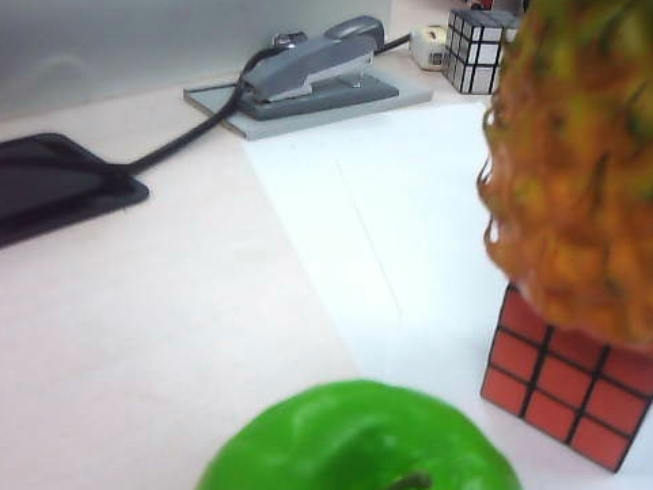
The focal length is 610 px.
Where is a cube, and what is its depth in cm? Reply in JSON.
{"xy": [477, 33], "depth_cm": 52.3}
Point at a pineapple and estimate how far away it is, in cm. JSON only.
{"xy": [649, 189], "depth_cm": 14.8}
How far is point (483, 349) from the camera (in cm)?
27.1
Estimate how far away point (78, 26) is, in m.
0.423
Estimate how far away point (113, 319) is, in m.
0.262
